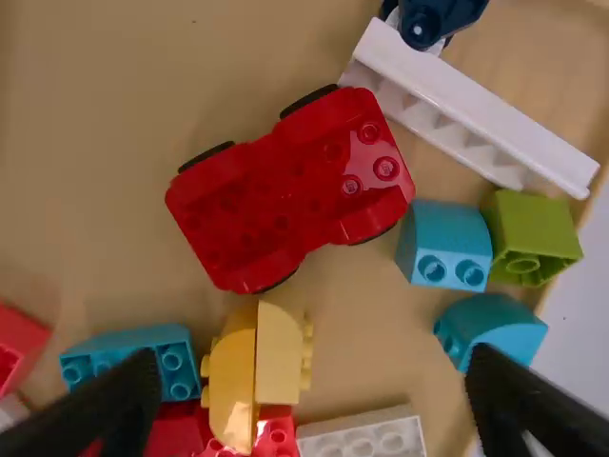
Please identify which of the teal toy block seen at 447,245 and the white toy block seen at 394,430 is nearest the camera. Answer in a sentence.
Comparing how far the teal toy block seen at 447,245 and the white toy block seen at 394,430 are from the camera, the nearer is the teal toy block.
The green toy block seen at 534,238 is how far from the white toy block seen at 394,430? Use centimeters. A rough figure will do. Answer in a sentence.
The actual distance between the white toy block seen at 394,430 and the green toy block seen at 534,238 is close to 12 centimeters.
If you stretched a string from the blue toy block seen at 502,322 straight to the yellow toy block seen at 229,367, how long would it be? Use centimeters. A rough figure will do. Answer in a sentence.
The blue toy block seen at 502,322 and the yellow toy block seen at 229,367 are 12 centimeters apart.
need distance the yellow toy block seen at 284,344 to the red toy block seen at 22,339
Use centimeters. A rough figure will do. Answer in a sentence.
The estimated distance from the red toy block seen at 22,339 to the yellow toy block seen at 284,344 is 13 centimeters.
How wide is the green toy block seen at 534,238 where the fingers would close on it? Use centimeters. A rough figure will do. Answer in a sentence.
The green toy block seen at 534,238 is roughly 4 centimeters across.
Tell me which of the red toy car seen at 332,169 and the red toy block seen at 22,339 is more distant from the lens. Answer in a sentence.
Looking at the red toy car seen at 332,169 and the red toy block seen at 22,339, the one further back is the red toy block.
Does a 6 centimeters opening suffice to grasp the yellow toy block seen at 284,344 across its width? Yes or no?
yes
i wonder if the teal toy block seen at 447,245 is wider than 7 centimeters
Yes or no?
no
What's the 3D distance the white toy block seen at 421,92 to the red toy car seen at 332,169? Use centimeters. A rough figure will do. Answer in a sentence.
The Euclidean distance from the white toy block seen at 421,92 to the red toy car seen at 332,169 measures 4 centimeters.
